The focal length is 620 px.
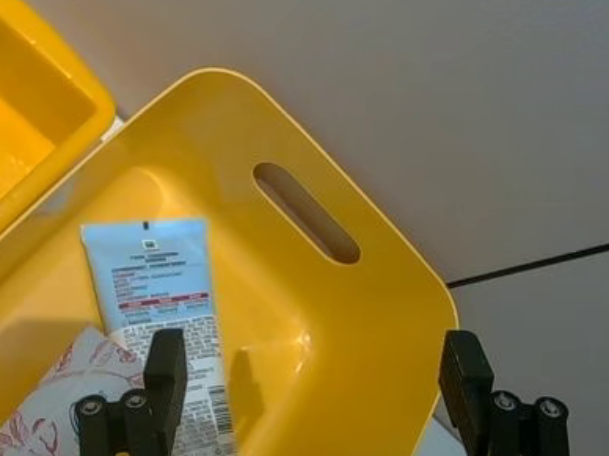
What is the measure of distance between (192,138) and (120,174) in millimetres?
56

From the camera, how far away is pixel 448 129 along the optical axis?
0.879 feet

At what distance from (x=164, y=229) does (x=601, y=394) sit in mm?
266

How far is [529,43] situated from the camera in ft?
0.725

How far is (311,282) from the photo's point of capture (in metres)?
0.398

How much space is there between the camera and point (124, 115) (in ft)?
1.263

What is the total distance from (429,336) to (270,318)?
11.6 centimetres

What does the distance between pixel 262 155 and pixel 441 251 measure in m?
0.108

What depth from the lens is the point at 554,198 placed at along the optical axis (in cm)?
26.6

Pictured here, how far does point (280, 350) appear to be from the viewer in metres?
0.408

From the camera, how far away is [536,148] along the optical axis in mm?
252

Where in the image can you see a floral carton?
[65, 409]

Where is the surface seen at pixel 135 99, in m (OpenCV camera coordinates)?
(-0.102, -0.077, 0.367)

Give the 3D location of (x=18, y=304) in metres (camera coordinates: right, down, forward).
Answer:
(-0.154, 0.041, 0.323)

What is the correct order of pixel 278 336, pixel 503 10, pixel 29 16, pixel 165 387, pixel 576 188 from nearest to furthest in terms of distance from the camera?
pixel 165 387 < pixel 503 10 < pixel 576 188 < pixel 29 16 < pixel 278 336

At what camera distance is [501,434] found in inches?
5.72

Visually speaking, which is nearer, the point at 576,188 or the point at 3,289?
the point at 576,188

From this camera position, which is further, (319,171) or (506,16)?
(319,171)
